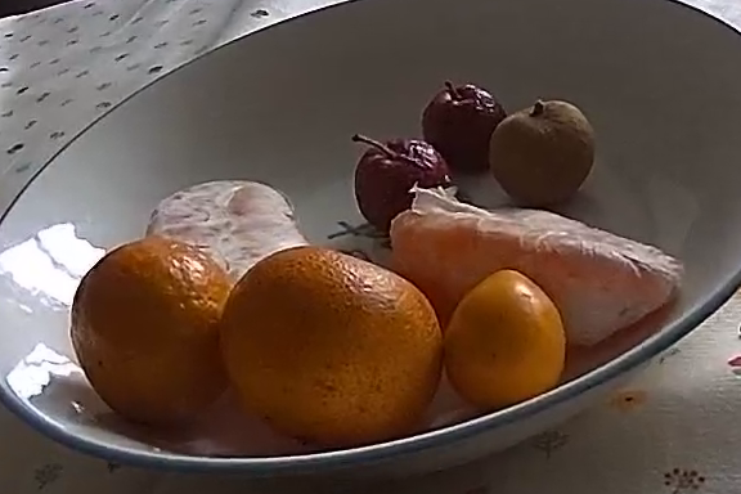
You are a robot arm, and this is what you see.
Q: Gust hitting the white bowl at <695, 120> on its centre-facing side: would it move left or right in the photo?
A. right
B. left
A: A
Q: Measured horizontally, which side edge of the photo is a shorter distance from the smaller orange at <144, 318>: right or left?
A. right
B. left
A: B
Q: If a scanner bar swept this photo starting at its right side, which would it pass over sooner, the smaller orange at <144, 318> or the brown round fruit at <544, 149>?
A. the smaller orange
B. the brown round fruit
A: B
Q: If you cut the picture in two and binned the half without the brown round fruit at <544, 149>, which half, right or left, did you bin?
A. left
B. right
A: A
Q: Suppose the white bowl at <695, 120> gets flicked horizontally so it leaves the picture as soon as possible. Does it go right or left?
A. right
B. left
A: A
